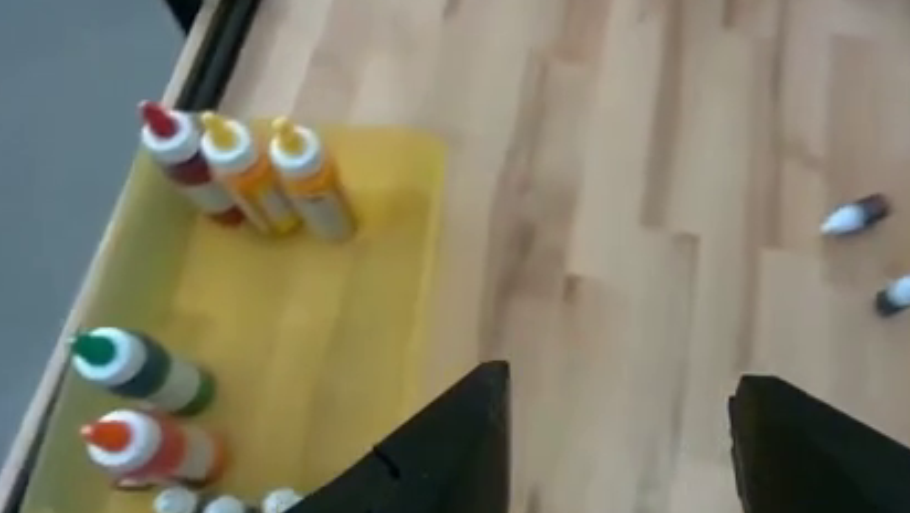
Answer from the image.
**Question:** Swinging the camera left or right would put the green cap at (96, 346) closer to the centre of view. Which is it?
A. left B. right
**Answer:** A

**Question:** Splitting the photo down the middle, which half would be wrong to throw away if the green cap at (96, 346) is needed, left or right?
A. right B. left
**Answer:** B

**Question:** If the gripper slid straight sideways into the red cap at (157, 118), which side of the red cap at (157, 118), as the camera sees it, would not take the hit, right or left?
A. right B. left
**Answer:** B

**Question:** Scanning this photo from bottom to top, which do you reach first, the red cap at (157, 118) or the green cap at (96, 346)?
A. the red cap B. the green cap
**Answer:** B

